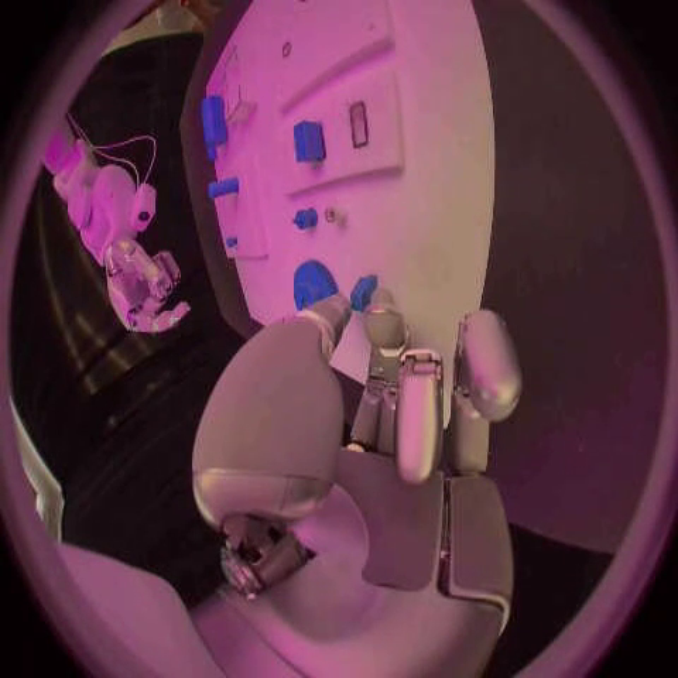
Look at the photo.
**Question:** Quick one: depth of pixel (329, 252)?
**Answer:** 16.4 cm

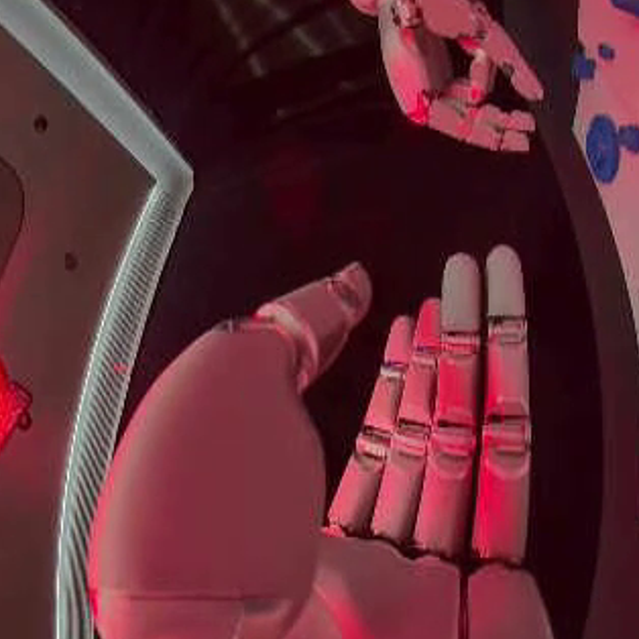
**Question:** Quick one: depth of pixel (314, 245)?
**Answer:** 94.5 cm

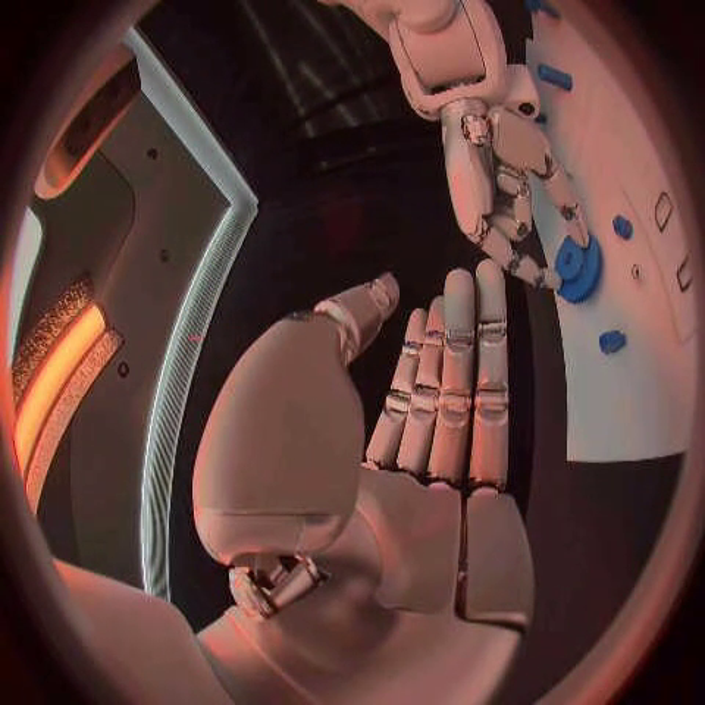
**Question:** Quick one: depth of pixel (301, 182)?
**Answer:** 130.5 cm

